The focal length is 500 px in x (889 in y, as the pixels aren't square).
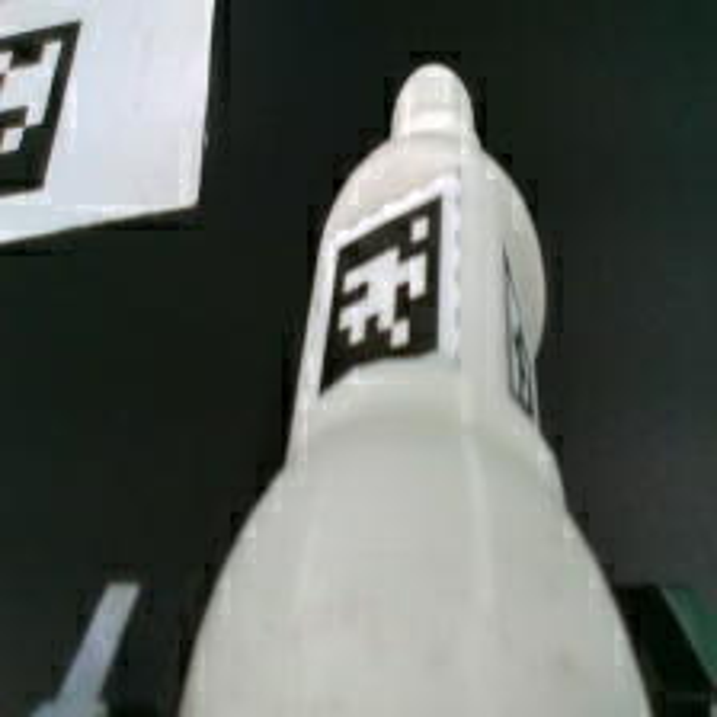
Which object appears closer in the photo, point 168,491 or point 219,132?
point 168,491

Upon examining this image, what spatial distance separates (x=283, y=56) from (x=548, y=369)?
0.107 metres

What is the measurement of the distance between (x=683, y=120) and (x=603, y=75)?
0.078 feet

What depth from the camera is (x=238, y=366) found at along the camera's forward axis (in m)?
0.133

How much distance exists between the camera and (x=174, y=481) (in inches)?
4.84

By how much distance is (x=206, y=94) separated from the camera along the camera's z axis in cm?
17.1

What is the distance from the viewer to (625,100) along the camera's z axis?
0.503 feet

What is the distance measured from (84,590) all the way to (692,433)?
0.140m

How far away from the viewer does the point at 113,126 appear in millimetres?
169

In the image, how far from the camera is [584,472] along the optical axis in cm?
11.5

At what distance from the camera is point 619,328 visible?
12.7 cm

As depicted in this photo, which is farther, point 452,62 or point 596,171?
point 452,62

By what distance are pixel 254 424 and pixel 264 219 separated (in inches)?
1.58

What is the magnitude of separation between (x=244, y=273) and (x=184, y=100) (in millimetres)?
52

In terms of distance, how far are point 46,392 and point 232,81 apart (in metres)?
0.079

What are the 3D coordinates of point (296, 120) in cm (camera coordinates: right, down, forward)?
(-2.2, -4.2, 16.3)

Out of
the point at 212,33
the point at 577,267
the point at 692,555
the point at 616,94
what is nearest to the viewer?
the point at 692,555

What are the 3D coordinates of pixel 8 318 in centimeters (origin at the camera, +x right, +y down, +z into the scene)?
(-10.2, -0.6, 14.5)

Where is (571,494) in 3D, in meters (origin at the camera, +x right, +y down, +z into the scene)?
(0.046, 0.018, 0.114)

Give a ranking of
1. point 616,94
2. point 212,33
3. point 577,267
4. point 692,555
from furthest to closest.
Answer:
point 212,33 > point 616,94 > point 577,267 > point 692,555

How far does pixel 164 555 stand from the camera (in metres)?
0.117

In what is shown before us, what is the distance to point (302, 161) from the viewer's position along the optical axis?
0.514ft
